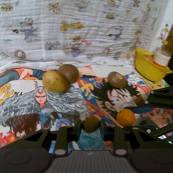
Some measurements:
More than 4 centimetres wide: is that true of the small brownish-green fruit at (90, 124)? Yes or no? No.
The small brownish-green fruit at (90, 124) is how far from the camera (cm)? 15.1 centimetres.
